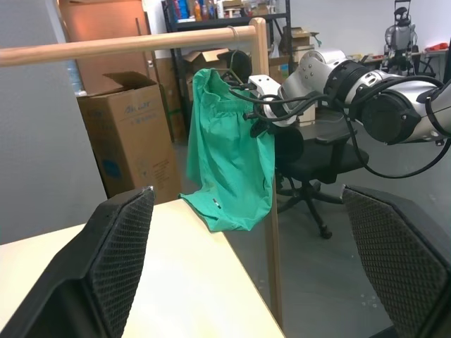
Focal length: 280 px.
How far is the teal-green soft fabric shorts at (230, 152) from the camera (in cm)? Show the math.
True size ~ 23.4 cm
Endpoints: (222, 231), (237, 97)
Size in pixels = sqrt((237 - 222)**2 + (231 - 97)**2) = 135 px
Distance from the camera = focal length * true size / size in pixels = 280 * 23.4 / 135 = 48.5 cm
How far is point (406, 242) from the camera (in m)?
0.067
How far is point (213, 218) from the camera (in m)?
0.470
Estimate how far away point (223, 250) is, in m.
0.406
